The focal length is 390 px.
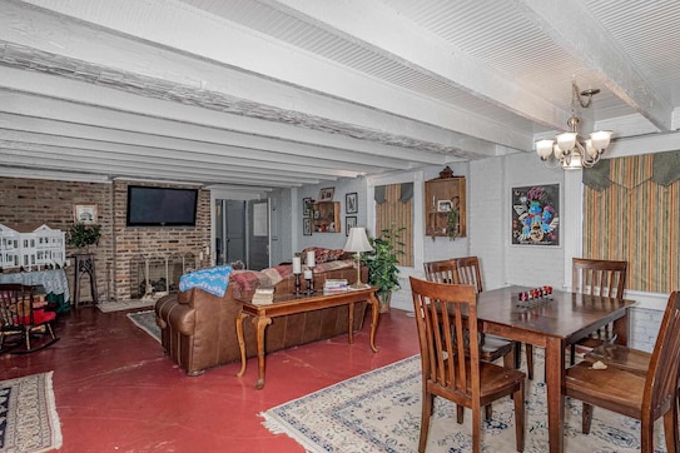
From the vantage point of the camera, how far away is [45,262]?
619cm

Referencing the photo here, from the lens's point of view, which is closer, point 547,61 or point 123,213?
point 547,61

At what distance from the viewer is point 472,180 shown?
5.29 metres

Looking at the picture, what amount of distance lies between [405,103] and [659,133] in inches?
103

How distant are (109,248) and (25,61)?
19.4 ft

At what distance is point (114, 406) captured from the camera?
299cm

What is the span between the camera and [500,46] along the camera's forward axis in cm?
235

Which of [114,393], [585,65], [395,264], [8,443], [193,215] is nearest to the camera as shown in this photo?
[585,65]

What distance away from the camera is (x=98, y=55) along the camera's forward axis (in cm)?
221

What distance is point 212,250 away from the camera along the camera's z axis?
8487mm

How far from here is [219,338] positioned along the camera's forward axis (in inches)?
144

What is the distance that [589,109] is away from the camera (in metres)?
3.70

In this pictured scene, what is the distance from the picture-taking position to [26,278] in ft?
19.0

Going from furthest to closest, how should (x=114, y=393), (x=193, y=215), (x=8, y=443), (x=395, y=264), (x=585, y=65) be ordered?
(x=193, y=215), (x=395, y=264), (x=114, y=393), (x=8, y=443), (x=585, y=65)

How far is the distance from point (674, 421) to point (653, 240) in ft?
7.68

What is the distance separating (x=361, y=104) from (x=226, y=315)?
2236mm

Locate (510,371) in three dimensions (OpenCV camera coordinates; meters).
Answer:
(1.02, 0.86, 2.30)

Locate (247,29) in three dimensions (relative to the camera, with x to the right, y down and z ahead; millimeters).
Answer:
(-504, -1078, 2202)

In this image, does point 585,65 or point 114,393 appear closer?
point 585,65

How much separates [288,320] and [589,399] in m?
2.79

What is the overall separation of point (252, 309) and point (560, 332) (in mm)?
2327

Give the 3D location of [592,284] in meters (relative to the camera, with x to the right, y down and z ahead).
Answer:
(2.15, 0.50, 3.27)

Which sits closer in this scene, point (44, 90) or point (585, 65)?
point (585, 65)
